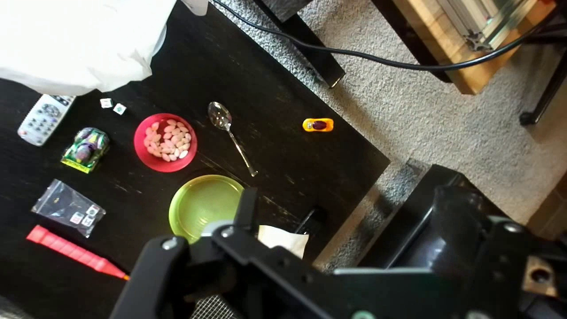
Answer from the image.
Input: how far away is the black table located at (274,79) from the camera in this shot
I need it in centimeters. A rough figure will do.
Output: 73 centimeters
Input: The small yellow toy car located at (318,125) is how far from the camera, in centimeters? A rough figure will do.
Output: 77 centimeters
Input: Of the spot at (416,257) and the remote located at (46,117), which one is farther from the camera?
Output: the spot at (416,257)
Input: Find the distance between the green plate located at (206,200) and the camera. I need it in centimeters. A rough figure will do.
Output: 75 centimeters
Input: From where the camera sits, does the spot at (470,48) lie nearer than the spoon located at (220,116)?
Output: yes
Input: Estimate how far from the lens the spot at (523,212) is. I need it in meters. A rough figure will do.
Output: 1.53 meters
